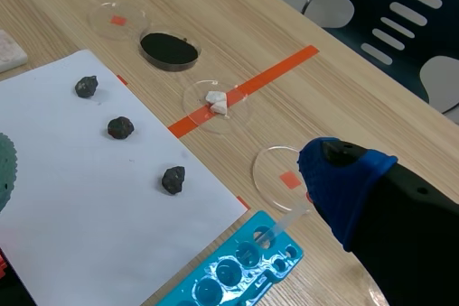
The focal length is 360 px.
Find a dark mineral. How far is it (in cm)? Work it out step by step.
Pixel: (173, 178)
Endpoints: (173, 167), (173, 194)
Apparent size = 194 - 167 = 27 px
True size ≈ 2.8 cm
Depth = focal length · true size / apparent size = 360 · 2.8 / 27 = 37.3 cm
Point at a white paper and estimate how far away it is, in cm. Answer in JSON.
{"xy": [90, 231], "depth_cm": 32.8}
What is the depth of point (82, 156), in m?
0.37
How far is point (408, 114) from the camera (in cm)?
53.4
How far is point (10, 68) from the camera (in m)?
0.42
